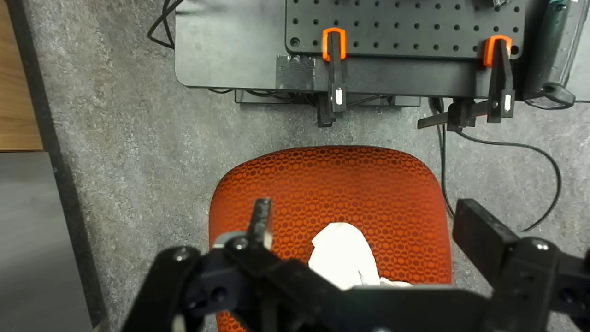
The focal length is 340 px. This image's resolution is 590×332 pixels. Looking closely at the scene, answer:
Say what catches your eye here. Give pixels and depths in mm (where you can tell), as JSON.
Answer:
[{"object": "black table", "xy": [230, 46], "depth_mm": 471}, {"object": "black cable", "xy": [529, 146]}, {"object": "chair seat", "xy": [332, 184], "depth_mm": 742}]

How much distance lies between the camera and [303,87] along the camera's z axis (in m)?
0.472

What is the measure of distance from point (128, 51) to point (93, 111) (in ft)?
0.830

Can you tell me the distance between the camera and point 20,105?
1093 mm

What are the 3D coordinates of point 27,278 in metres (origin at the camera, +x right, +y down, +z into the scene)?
(-0.774, 0.320, 0.975)

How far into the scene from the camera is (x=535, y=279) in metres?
0.090

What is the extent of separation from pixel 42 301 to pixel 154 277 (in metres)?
1.210

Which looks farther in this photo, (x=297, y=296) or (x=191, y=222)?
(x=191, y=222)

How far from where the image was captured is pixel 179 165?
1.251 m

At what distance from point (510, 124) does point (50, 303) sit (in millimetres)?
1679

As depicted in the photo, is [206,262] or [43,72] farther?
[43,72]

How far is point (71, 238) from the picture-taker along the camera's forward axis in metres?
1.194

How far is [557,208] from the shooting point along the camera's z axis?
4.272ft

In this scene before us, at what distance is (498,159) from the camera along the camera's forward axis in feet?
4.207

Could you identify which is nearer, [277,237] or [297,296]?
[297,296]

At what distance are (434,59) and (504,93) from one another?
0.098m

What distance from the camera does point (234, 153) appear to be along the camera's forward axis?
1258mm

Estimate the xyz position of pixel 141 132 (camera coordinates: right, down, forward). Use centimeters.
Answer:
(-56.5, -12.8, 123.8)
